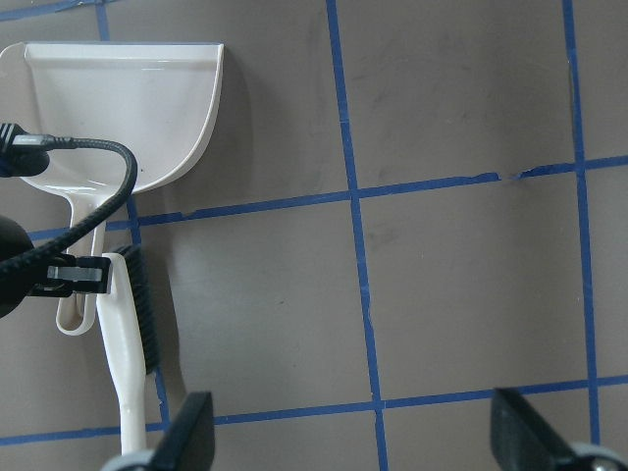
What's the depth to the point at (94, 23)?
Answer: 47.7 centimetres.
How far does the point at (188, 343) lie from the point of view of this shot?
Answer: 51.4 centimetres.
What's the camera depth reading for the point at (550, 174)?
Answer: 47.5 centimetres.
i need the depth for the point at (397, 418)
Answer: 51.2 centimetres.
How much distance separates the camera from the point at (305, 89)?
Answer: 47.6 centimetres.
